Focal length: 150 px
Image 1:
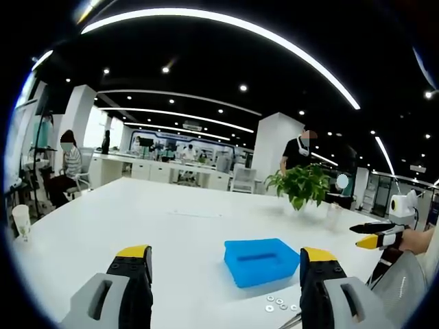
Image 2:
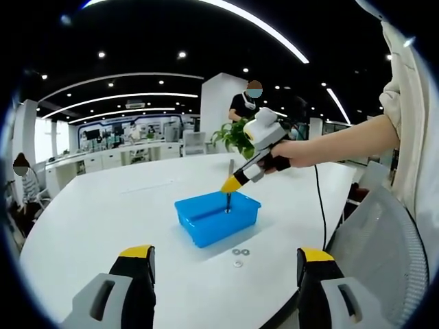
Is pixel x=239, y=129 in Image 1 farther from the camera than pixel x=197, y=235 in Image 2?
yes

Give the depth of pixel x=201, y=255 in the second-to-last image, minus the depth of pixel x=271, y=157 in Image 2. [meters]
0.055 m

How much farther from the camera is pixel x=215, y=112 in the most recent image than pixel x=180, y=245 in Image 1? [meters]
2.751 m

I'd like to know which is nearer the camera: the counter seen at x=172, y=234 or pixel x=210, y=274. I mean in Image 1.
pixel x=210, y=274

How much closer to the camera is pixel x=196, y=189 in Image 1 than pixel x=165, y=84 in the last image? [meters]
2.538 m

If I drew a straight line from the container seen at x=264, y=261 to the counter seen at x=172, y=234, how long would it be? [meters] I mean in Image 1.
~0.281 m

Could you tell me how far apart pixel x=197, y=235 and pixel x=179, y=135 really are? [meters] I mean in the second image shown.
~3.569 m

